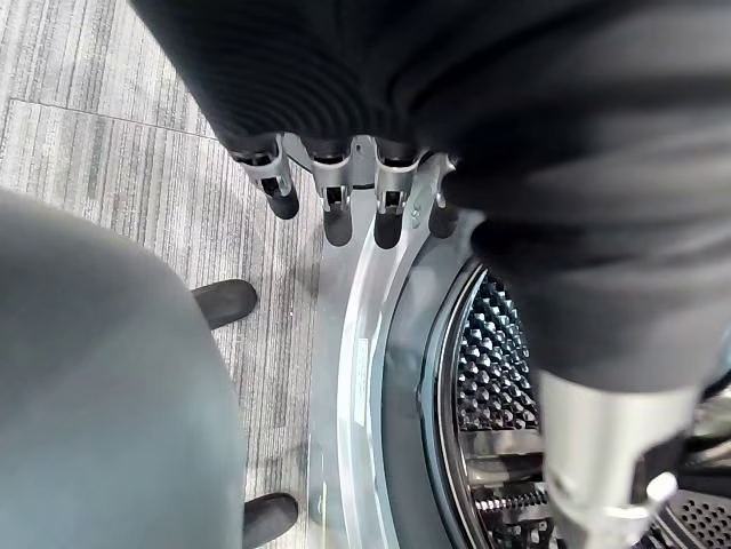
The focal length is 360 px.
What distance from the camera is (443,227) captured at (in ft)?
0.632

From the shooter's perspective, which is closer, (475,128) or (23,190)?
(475,128)

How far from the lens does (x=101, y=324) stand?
0.531ft

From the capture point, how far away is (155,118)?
0.575 metres

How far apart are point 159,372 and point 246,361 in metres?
0.433

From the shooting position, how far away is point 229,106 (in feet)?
0.313

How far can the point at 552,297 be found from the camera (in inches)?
3.44

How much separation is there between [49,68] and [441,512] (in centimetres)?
79.4

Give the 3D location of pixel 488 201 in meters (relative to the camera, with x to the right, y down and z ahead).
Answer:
(0.027, -0.022, 0.085)

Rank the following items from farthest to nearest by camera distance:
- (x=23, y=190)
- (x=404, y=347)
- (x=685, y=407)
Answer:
(x=23, y=190)
(x=404, y=347)
(x=685, y=407)

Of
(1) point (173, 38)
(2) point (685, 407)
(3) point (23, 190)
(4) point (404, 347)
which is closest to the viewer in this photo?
(1) point (173, 38)

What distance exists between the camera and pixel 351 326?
38.4 centimetres

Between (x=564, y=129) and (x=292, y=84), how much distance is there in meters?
0.060

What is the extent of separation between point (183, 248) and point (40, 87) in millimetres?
310

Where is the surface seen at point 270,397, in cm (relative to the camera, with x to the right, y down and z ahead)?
(-17.5, 17.4, 60.4)

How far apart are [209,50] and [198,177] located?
59.2cm

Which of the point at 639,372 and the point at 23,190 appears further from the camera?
the point at 23,190

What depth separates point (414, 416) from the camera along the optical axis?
0.323 m

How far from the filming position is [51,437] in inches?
3.72

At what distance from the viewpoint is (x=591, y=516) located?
128 mm

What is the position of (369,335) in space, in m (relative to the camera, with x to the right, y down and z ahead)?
(-0.004, 0.041, 0.357)

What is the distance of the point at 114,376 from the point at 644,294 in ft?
0.674

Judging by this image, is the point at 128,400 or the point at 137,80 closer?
the point at 128,400
